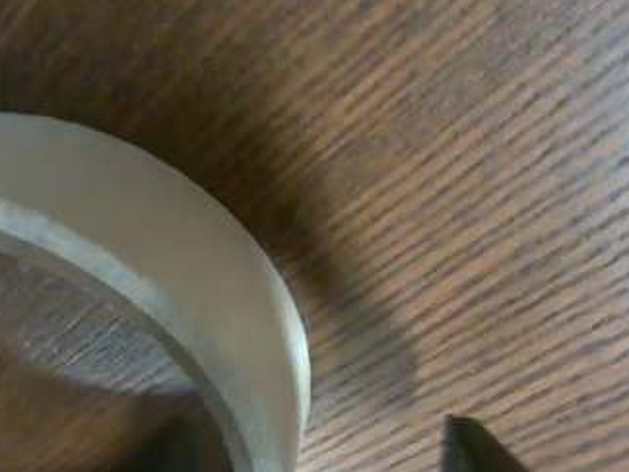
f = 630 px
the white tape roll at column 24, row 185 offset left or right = Left 1.4 in.
